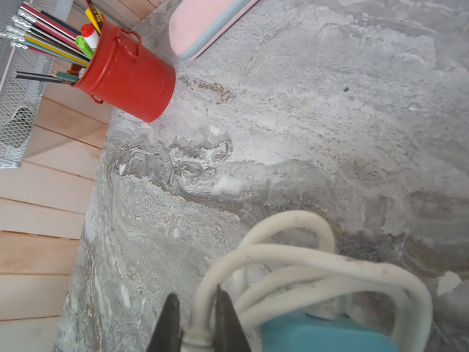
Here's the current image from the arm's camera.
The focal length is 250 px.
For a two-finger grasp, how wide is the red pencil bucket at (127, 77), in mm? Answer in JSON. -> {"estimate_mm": 110}
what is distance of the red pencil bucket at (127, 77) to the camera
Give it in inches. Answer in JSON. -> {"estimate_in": 13}
